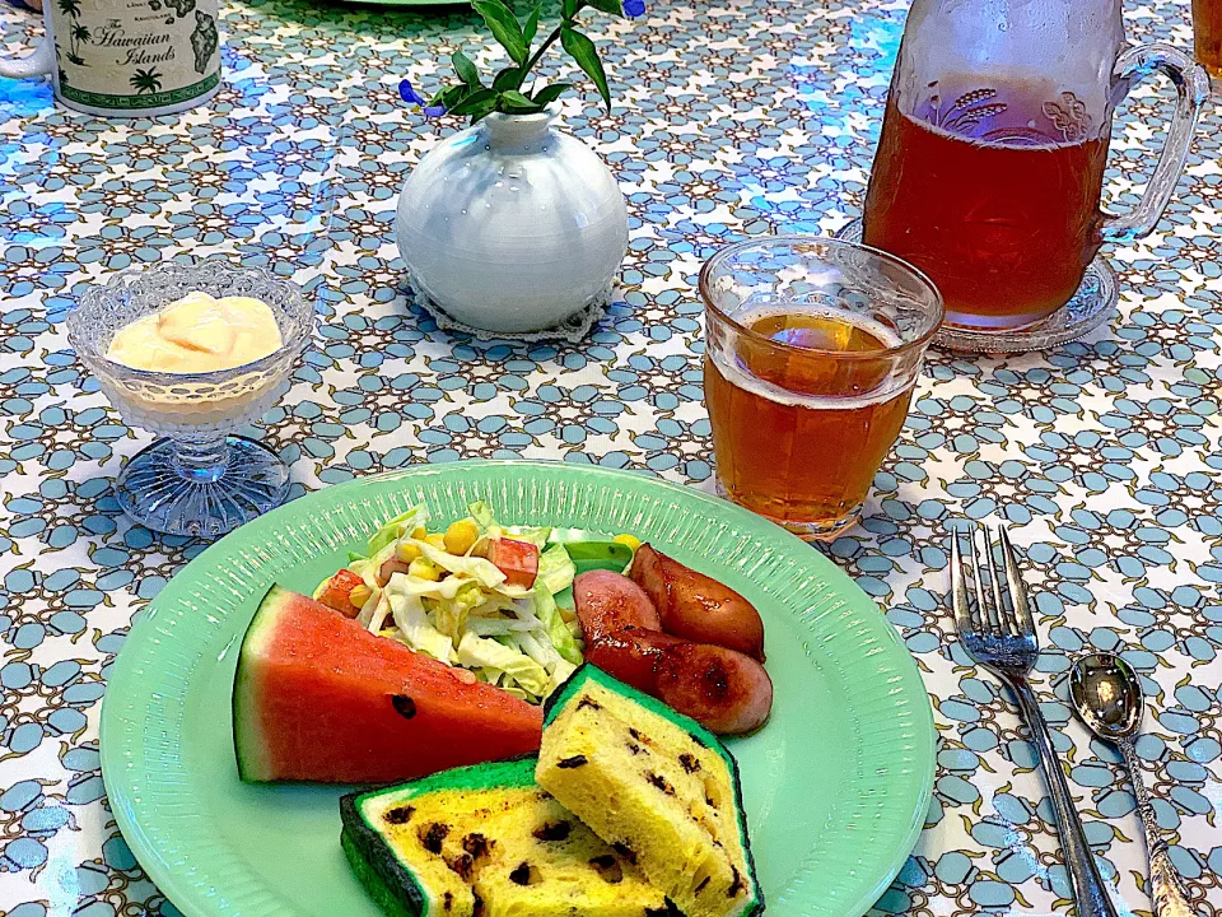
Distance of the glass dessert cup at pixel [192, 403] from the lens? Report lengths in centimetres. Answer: I'd say 67.3 cm.
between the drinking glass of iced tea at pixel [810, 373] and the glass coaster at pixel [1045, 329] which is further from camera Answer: The glass coaster is deeper.
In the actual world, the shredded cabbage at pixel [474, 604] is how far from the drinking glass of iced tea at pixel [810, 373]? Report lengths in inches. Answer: About 5.4 in, straight-line.
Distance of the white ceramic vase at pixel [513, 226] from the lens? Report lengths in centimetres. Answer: Looks like 76.2 cm.
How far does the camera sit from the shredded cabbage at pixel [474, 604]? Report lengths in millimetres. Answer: About 627 mm from the camera.
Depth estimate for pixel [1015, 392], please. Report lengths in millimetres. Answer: The depth is 791 mm.
